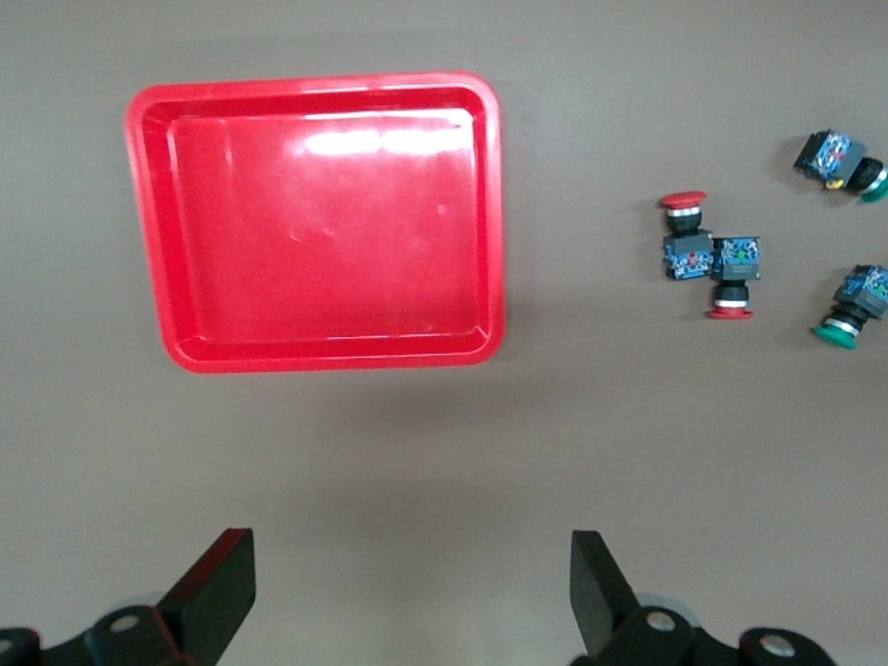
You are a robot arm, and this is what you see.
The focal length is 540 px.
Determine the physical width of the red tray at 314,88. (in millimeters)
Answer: 334 mm
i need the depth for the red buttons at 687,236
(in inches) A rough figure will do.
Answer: 19 in
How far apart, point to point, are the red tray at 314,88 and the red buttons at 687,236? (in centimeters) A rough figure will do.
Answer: 36 cm
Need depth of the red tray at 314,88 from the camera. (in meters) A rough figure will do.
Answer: 0.46 m
